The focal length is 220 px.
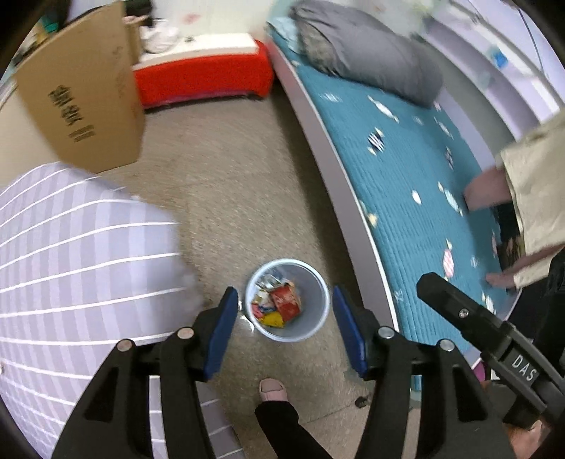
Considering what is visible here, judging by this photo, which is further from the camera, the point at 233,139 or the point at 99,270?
the point at 233,139

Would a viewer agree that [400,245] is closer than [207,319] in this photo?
No

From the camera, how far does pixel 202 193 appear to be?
930 millimetres

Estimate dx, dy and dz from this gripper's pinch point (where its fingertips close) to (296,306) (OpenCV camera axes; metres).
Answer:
(0.045, 0.218, 0.621)

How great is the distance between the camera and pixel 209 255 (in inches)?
33.54

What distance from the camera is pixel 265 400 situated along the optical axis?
67.0 centimetres

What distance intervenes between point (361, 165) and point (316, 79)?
19.03 inches

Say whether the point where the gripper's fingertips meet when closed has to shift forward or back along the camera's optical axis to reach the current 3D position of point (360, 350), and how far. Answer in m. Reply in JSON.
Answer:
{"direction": "back", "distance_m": 0.059}

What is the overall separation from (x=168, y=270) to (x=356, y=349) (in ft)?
0.486

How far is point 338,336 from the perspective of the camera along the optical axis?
85.8 cm

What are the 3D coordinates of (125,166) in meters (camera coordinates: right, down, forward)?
(-0.843, -0.370, 0.878)

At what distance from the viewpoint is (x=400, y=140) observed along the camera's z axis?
73.8cm

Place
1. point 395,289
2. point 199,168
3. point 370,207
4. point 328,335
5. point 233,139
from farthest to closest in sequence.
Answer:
point 233,139 > point 199,168 > point 328,335 > point 370,207 > point 395,289

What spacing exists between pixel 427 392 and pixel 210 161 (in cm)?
111.8

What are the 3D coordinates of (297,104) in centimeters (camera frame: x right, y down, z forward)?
(5.8, -57.7, 82.6)

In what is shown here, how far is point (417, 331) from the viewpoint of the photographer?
0.475 meters

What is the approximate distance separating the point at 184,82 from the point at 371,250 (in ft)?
4.045

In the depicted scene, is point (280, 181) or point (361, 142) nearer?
point (361, 142)

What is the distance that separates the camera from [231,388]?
692mm

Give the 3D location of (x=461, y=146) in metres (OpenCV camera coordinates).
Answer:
(1.119, -0.567, 0.940)

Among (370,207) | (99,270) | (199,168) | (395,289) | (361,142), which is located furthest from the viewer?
(199,168)

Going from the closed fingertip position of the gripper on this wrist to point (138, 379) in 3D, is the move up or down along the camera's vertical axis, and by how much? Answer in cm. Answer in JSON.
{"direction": "down", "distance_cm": 1.8}

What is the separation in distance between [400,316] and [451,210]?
519mm

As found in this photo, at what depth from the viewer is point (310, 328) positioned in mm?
609

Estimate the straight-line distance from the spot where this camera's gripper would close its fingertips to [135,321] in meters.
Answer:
0.124

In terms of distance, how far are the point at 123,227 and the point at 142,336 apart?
0.314 ft

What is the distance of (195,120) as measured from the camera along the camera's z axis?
1.057 meters
